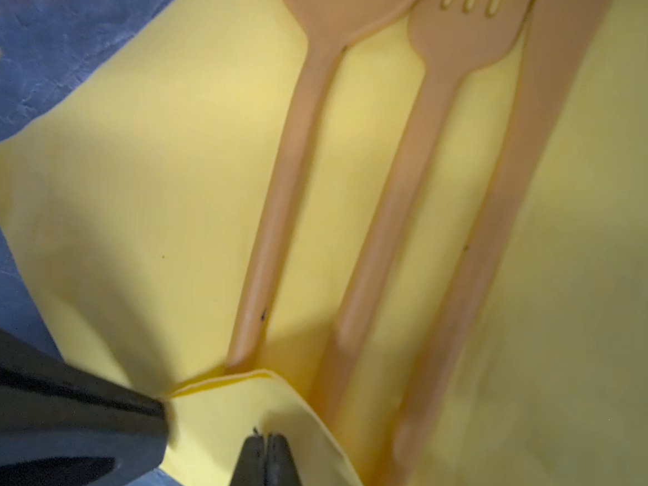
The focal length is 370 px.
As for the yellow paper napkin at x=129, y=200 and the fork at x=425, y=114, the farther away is the yellow paper napkin.
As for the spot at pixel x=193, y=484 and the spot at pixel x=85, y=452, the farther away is the spot at pixel x=193, y=484.
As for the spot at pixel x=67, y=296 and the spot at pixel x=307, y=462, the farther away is the spot at pixel x=67, y=296.
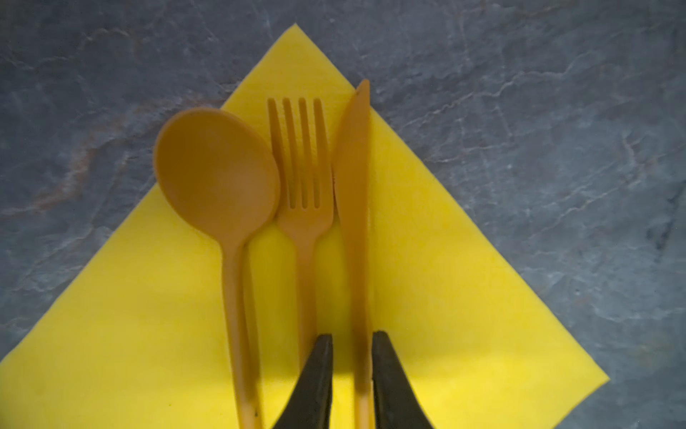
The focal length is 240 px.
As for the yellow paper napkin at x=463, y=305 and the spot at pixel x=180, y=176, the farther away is the yellow paper napkin at x=463, y=305.
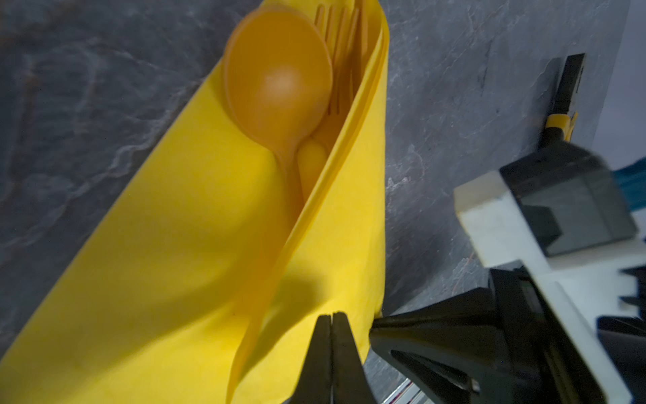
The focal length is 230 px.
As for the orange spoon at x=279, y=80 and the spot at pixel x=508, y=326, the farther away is the spot at pixel x=508, y=326.
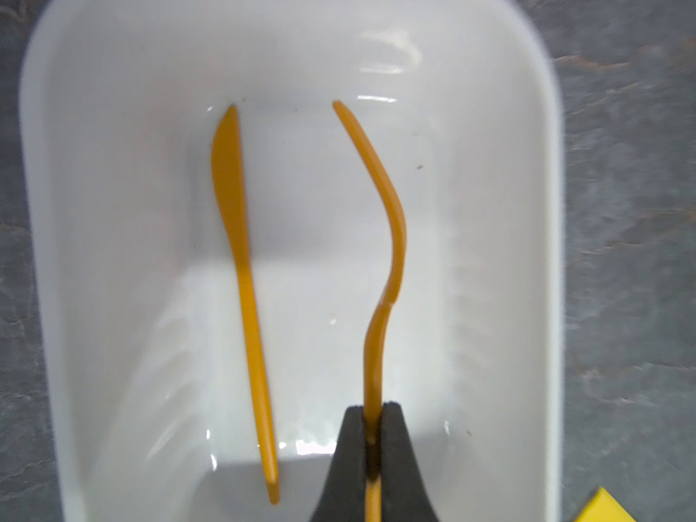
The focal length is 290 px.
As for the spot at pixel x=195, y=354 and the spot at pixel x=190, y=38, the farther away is the spot at pixel x=195, y=354.
